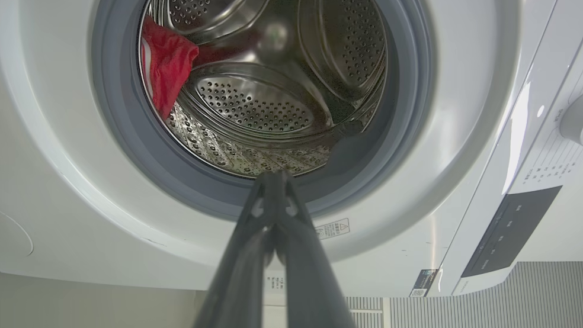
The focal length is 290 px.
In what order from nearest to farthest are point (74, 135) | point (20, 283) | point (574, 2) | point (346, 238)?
point (574, 2)
point (74, 135)
point (346, 238)
point (20, 283)

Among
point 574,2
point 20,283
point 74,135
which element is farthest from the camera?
point 20,283

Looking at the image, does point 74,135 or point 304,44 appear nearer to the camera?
point 74,135

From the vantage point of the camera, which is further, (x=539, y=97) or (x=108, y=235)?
(x=108, y=235)

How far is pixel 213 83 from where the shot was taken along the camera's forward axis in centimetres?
69.4

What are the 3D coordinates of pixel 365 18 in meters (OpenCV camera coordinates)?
(0.152, -0.298, 0.602)

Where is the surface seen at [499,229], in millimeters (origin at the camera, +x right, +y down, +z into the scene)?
(273, 86, 389)

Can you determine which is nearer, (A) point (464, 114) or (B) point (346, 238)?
(A) point (464, 114)

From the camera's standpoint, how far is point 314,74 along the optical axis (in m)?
0.680

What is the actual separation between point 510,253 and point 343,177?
277 mm

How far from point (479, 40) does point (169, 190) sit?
376 millimetres

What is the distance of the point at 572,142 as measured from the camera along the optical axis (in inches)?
12.77

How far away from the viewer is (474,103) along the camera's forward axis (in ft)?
0.994

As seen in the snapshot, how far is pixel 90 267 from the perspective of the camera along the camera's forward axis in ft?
1.420

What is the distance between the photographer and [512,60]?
0.878 ft

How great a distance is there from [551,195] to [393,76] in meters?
0.273

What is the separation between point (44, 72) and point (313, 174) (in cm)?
34.4

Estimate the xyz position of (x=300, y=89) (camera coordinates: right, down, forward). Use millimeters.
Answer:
(20, -180, 706)

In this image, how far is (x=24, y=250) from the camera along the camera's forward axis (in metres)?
0.418

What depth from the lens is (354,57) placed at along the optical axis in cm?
64.8

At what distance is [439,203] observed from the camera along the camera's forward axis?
0.353 meters

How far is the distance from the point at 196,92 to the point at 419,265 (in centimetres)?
59.2

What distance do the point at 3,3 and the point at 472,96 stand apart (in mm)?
458
